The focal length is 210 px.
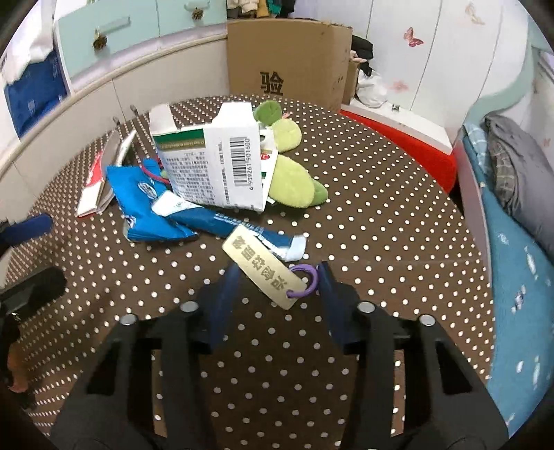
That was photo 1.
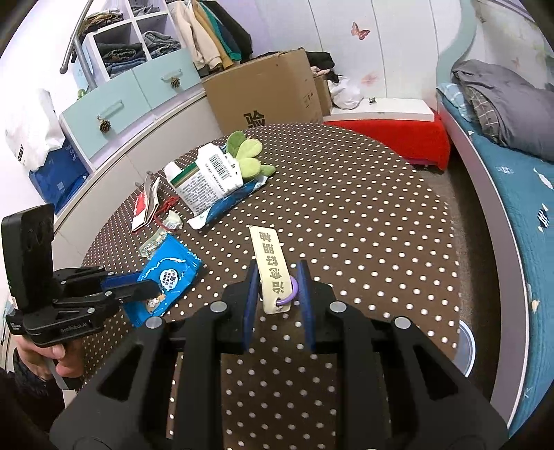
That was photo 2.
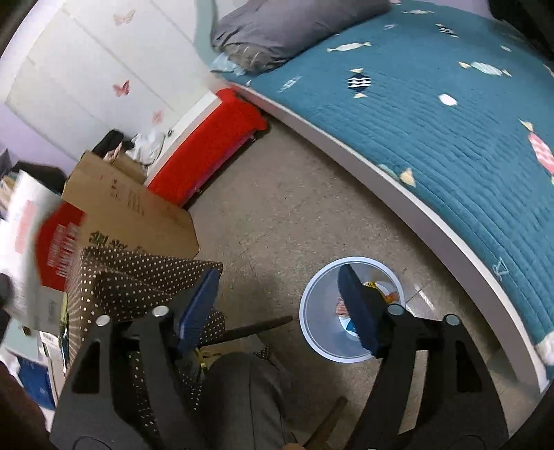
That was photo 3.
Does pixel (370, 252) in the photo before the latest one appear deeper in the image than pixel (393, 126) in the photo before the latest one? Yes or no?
No
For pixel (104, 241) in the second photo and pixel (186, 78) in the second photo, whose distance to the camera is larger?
Pixel (186, 78) in the second photo
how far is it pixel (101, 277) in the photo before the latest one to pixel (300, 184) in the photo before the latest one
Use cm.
About 24.3 cm
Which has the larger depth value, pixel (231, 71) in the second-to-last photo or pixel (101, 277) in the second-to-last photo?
Pixel (231, 71) in the second-to-last photo
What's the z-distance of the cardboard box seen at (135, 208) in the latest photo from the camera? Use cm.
About 89.8 cm
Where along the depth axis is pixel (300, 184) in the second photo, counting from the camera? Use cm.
About 24.1 cm
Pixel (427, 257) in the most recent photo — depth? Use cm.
About 57.7 cm
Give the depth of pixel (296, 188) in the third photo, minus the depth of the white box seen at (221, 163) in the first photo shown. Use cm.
88.2 cm
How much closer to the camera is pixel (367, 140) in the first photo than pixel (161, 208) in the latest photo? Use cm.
89.6 cm
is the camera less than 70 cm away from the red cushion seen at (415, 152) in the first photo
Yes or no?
No
